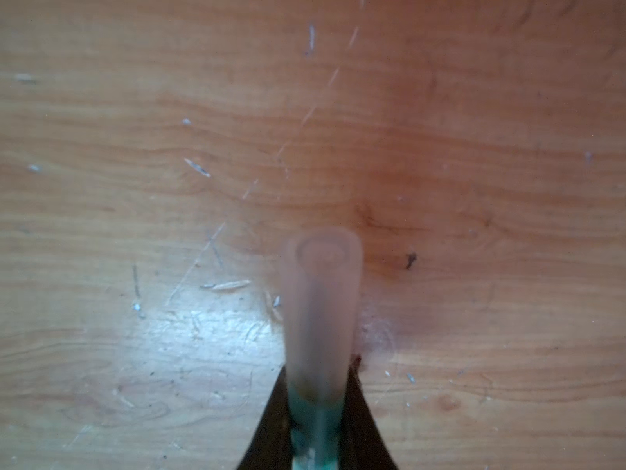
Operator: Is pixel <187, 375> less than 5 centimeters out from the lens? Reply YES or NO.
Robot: NO.
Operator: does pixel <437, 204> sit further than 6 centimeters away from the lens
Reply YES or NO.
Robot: YES.
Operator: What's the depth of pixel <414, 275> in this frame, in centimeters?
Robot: 8.9 centimeters.
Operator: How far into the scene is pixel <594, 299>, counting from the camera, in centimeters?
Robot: 9.1 centimeters.
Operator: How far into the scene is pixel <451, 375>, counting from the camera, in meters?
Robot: 0.103 meters.
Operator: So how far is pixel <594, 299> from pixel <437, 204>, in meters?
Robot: 0.066 meters.
